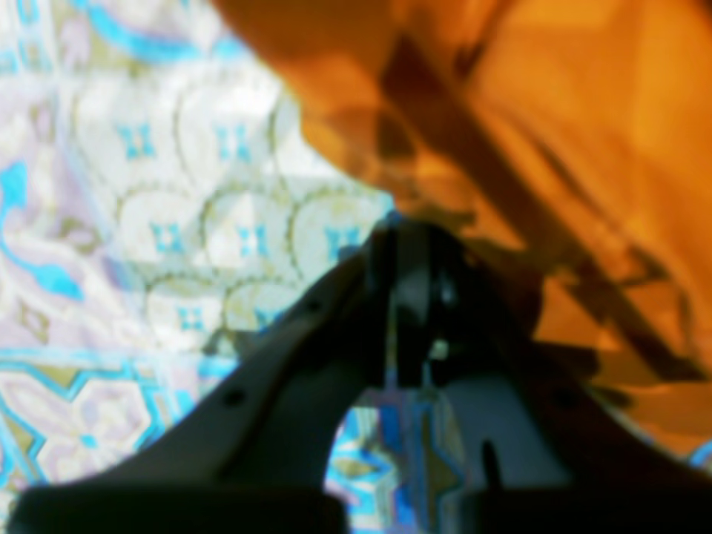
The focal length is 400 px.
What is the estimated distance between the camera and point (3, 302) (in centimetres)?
17.0

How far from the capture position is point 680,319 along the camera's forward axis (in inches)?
3.94

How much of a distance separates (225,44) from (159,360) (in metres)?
0.116

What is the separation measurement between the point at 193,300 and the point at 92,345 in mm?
54

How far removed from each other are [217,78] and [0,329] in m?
0.144

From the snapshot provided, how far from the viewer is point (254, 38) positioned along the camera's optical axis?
105 mm

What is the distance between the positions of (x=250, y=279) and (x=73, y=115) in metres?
0.069

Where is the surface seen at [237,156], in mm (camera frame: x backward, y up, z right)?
(-120, 31, -33)

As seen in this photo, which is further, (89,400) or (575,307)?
(89,400)

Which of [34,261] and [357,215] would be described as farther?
[34,261]

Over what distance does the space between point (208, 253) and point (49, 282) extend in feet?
0.222

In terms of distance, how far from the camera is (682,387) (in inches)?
4.21

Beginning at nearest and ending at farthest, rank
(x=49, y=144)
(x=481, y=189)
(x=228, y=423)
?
(x=228, y=423)
(x=481, y=189)
(x=49, y=144)

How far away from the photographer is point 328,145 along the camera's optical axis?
10.8cm

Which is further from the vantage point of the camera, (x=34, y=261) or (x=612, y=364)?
(x=34, y=261)

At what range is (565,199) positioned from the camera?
0.095 meters

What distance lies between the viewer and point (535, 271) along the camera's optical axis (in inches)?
4.10

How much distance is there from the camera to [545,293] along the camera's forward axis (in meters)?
0.106

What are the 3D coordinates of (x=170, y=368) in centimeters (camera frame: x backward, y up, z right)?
(-16.5, -3.9, -7.0)

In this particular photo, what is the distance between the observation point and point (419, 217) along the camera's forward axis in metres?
0.105

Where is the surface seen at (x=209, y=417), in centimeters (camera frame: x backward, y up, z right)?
(-6.5, -2.3, -2.2)

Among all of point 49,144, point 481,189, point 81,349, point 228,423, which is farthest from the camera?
point 81,349

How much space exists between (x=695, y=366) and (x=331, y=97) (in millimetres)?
125
